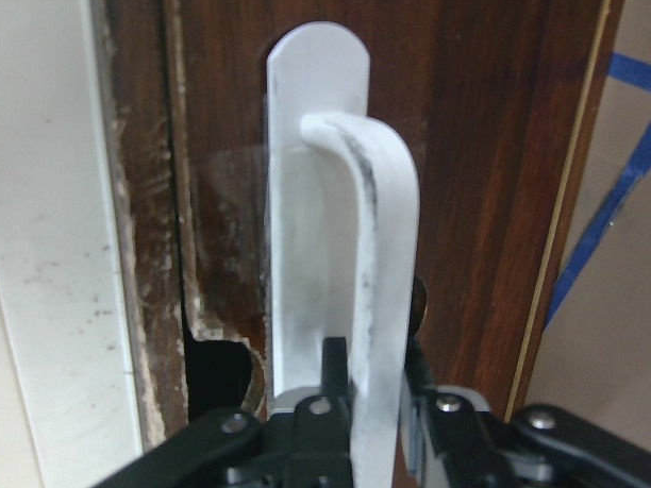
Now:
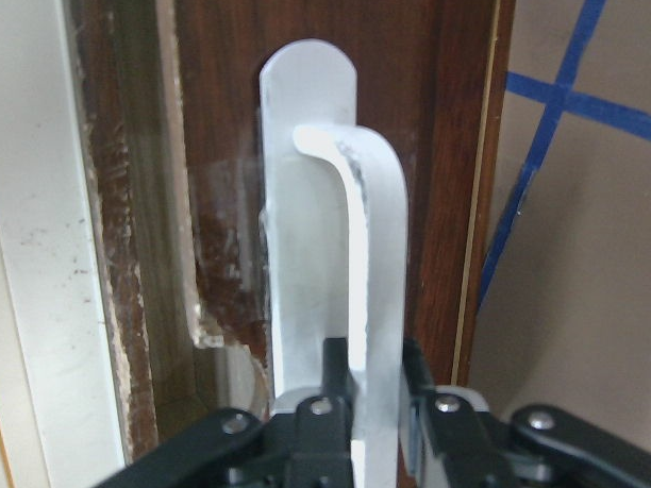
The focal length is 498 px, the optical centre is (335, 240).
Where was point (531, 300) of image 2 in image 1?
[616, 324]
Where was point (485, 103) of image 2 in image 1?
[585, 91]
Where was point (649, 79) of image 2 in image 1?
out of view
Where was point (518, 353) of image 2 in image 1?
[593, 381]
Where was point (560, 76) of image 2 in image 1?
out of view
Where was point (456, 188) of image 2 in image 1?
[542, 193]
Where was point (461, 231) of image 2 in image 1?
[539, 241]
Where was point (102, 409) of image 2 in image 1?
hidden
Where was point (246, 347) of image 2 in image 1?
moved
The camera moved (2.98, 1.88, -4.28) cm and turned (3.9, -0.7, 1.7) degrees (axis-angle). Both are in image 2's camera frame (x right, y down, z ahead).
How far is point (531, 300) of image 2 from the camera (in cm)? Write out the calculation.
Same point in image 1: (616, 324)
Lens distortion: small
With the camera's turn undone = (616, 324) rotated by (-3.9, 0.7, -1.7) degrees = (631, 351)
Disparity in x = 631 − 531 = 100 px
Pixels from centre = 631 − 335 = 296 px
Depth = (focal length × move right − pixels from centre × move ahead) ÷ disparity = (498 × 2.98 − 296 × (-4.28)) ÷ 100 = (1484.04 − (-1266.88)) ÷ 100 = 2750.92 ÷ 100 = 27.5 cm
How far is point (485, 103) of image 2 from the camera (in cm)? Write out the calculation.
Same point in image 1: (585, 91)
Lens distortion: small
With the camera's turn undone = (585, 91) rotated by (-3.9, 0.7, -1.7) degrees = (584, 119)
Disparity in x = 584 − 485 = 99 px
Pixels from centre = 584 − 335 = 249 px
Depth = (focal length × move right − pixels from centre × move ahead) ÷ disparity = (498 × 2.98 − 249 × (-4.28)) ÷ 99 = (1484.04 − (-1065.72)) ÷ 99 = 2549.76 ÷ 99 = 25.8 cm
